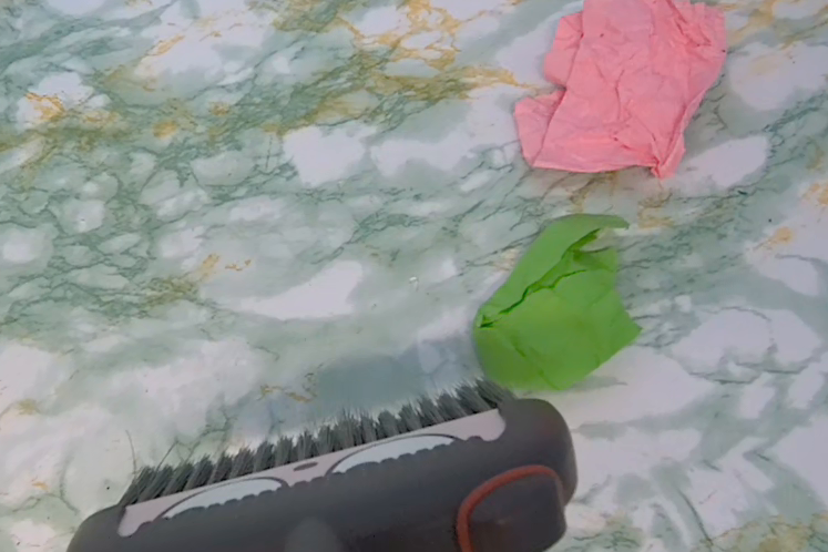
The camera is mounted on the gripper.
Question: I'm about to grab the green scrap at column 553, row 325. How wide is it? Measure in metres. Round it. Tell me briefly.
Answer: The green scrap at column 553, row 325 measures 0.06m across.

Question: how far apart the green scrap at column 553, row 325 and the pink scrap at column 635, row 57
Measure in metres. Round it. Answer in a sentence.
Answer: The estimated distance from the pink scrap at column 635, row 57 to the green scrap at column 553, row 325 is 0.15m.

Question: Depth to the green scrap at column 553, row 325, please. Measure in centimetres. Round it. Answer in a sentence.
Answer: Seen from the camera, the green scrap at column 553, row 325 lies at a depth of 33cm.

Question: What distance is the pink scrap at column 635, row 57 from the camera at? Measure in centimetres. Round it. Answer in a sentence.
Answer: The z-distance from the camera to the pink scrap at column 635, row 57 is 38cm.

